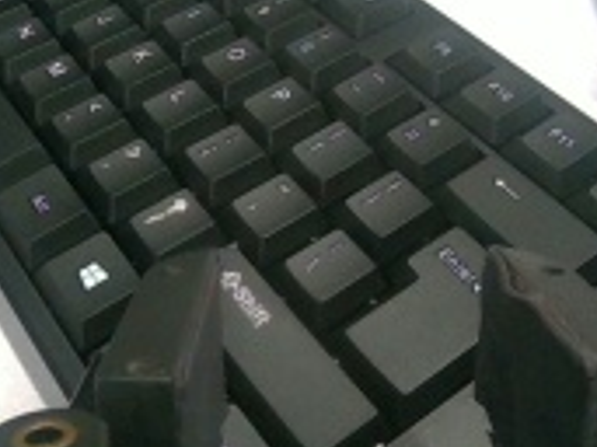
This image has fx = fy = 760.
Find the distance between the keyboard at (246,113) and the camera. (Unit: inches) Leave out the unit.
6.9

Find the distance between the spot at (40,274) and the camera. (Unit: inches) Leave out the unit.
6.0

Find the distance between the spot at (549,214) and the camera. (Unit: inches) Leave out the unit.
6.0

